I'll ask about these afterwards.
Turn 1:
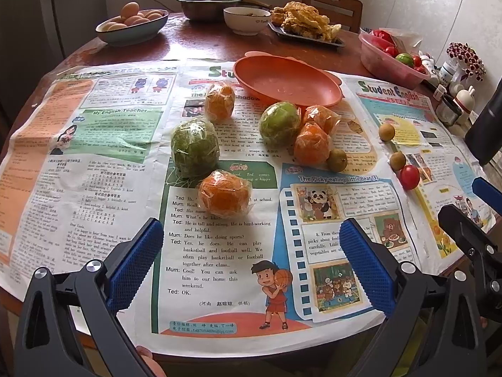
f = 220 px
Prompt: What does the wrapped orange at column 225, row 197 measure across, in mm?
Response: Close to 39 millimeters.

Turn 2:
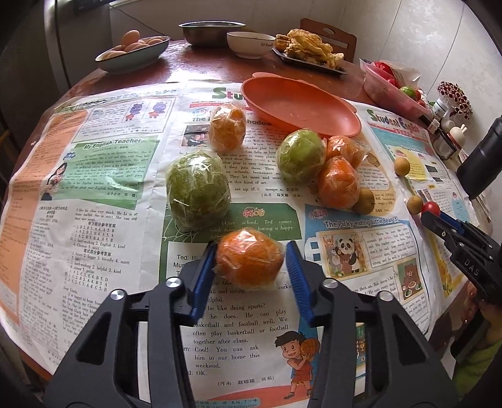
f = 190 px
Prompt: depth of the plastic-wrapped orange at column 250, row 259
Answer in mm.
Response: Somewhere near 95 millimeters.

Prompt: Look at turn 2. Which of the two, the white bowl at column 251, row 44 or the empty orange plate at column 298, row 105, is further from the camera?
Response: That's the white bowl.

